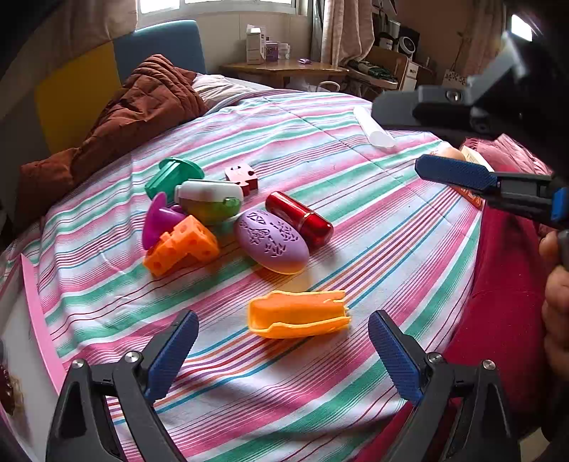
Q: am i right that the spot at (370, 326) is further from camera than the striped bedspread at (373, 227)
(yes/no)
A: no
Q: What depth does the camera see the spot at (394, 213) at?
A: 22.7cm
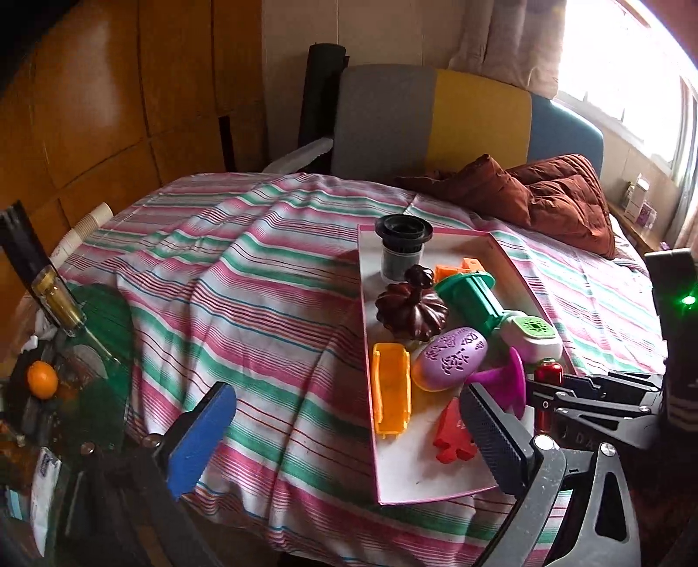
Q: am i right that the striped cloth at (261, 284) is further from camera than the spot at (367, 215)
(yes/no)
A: no
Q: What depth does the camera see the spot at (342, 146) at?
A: 93.0cm
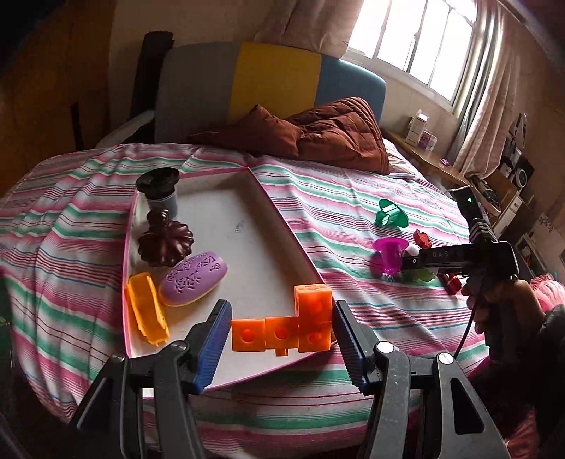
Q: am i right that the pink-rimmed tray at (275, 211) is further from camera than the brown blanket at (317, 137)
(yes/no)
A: no
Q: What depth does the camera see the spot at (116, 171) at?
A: 33.3cm
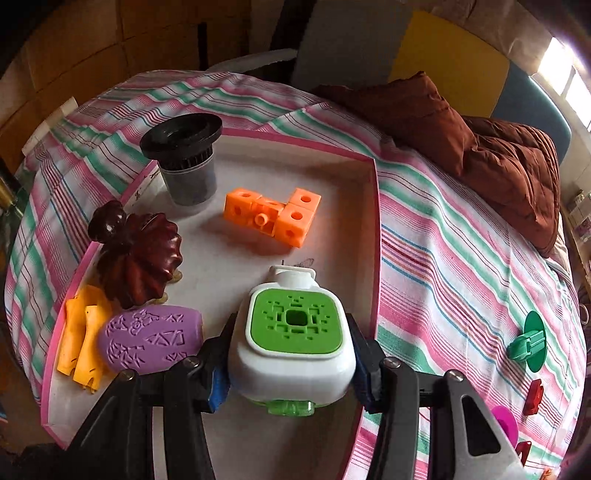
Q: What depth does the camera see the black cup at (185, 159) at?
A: 12.1cm
